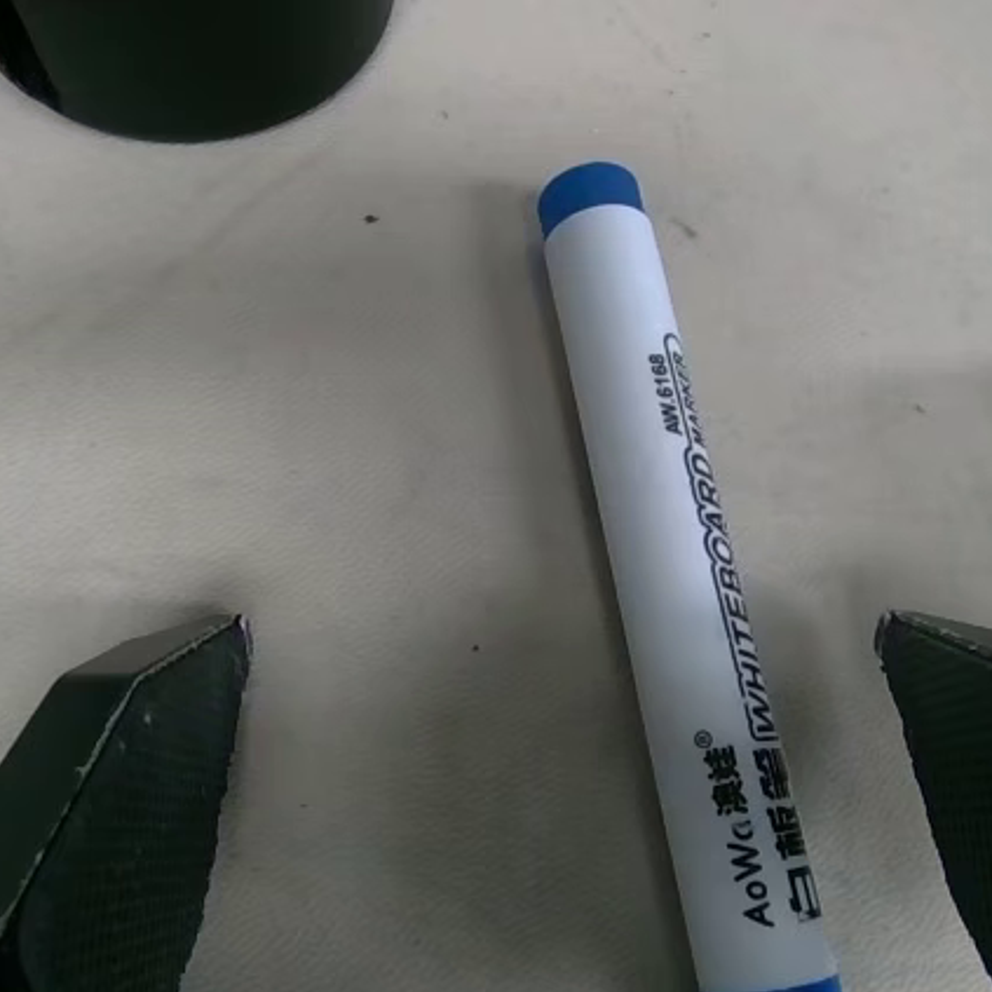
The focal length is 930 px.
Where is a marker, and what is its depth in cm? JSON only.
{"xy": [763, 960], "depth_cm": 8.8}
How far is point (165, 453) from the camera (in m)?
0.112
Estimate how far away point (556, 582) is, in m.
0.111
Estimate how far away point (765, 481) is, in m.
0.119
